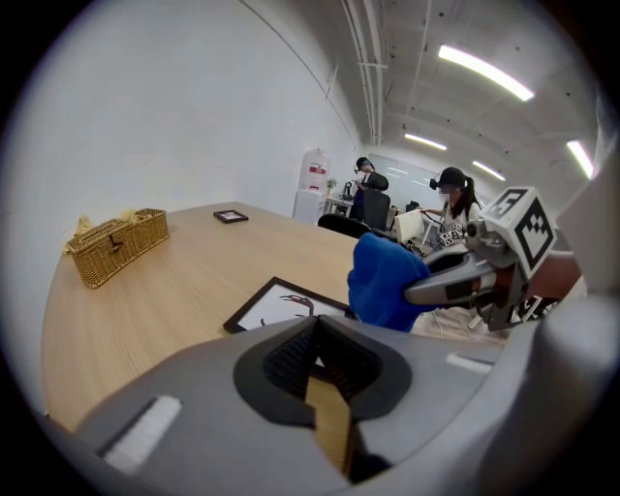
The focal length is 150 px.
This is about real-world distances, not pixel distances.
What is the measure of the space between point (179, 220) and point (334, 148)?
2.571 metres

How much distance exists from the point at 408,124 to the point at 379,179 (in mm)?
3745

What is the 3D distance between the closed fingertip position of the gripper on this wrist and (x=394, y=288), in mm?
87

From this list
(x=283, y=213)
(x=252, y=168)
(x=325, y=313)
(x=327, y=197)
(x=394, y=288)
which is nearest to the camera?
(x=394, y=288)

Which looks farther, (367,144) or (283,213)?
(367,144)

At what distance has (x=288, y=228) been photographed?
25.42 inches

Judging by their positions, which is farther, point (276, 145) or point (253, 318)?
point (276, 145)

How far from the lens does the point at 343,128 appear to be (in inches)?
89.98

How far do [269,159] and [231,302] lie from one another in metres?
1.214

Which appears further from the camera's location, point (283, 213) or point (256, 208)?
point (283, 213)

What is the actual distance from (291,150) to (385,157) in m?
4.342

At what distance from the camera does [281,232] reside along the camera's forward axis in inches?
23.32

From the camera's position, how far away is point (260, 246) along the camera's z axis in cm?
45.1

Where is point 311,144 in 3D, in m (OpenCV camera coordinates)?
(0.002, -1.255, 1.583)

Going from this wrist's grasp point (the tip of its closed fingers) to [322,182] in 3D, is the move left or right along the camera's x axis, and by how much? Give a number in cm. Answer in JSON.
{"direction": "right", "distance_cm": 12.0}

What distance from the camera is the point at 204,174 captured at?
0.674 meters

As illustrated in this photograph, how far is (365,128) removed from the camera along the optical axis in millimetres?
3617

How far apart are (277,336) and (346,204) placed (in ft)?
7.630

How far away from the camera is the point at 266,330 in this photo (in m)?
0.082

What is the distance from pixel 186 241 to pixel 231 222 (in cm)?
22.4

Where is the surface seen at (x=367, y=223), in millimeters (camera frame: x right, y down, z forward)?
(557, -233, 1383)

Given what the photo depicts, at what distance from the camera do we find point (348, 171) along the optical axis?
348.1cm

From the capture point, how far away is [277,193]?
4.471 ft

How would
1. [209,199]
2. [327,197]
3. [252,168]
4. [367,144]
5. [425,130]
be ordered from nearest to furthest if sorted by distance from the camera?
[209,199] → [252,168] → [327,197] → [425,130] → [367,144]

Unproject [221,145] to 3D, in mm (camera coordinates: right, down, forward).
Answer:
(-533, -601, 685)

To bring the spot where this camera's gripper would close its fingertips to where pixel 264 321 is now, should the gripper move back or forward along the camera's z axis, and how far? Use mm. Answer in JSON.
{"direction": "forward", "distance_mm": 107}

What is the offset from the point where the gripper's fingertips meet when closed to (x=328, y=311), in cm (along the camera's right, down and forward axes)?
(2.5, 6.8, 15.0)
